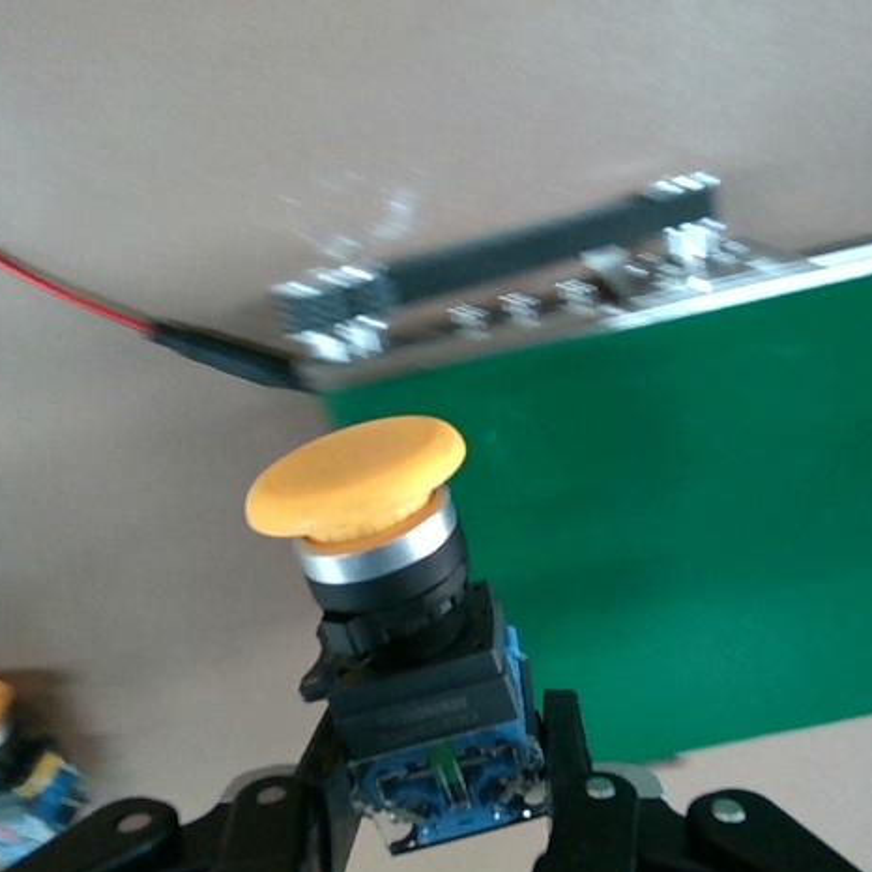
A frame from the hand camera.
Length of the yellow button seen at <356, 481>, in inches? Just the number. Answer: 1.5
What depth does the camera see the yellow button seen at <356, 481> at, in inches? Just the number. Answer: 4.7
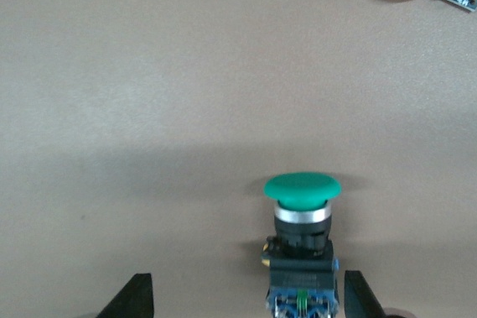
Length of the green-capped button seen at <298, 190>, in inches? Just the number. Answer: 1.5
What depth does the camera see the green-capped button seen at <298, 190> at, in inches? Just the number. Answer: 6.4
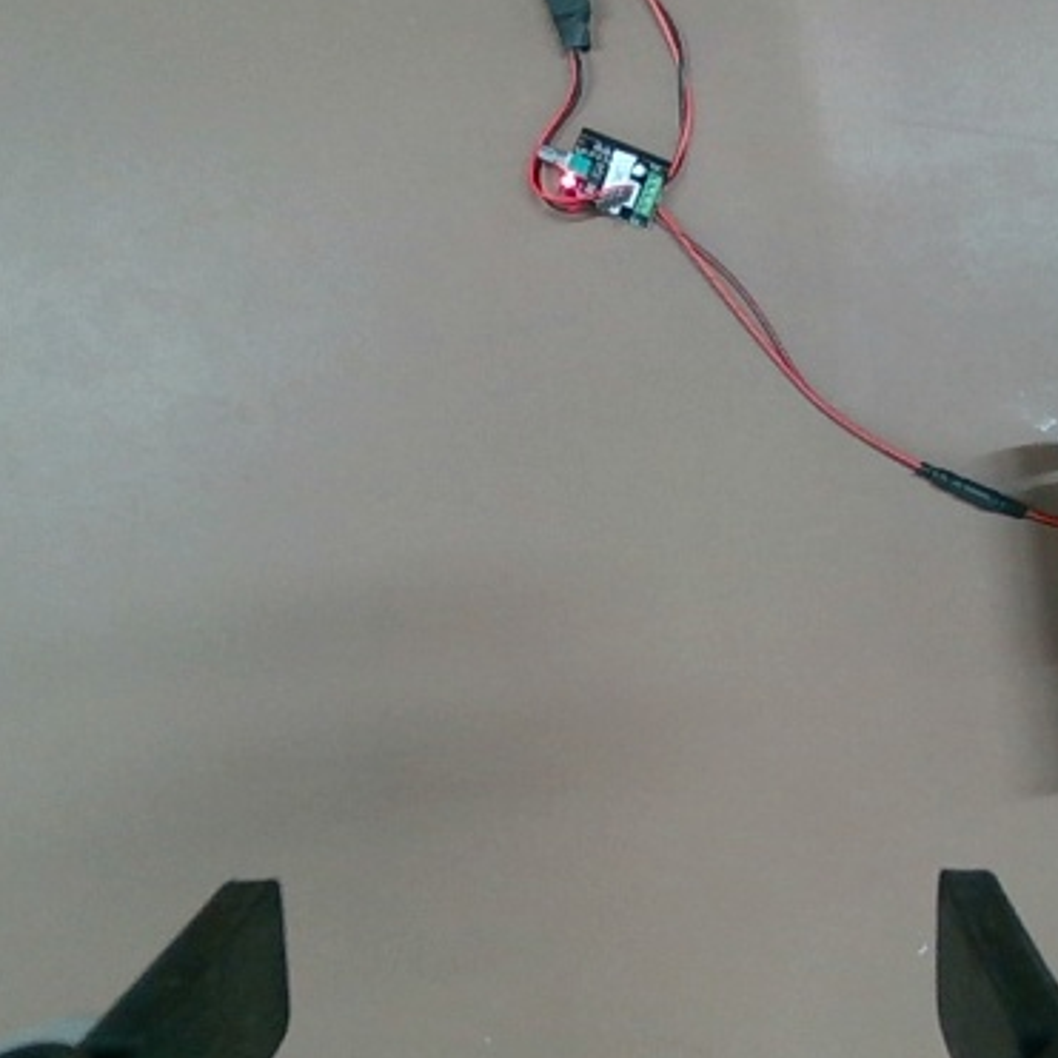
Length of the small circuit board seen at <611, 172>, in inches? Just the number. Answer: 2.1
What depth does the camera see the small circuit board seen at <611, 172> at, in inches? Just the number. Answer: 21.7
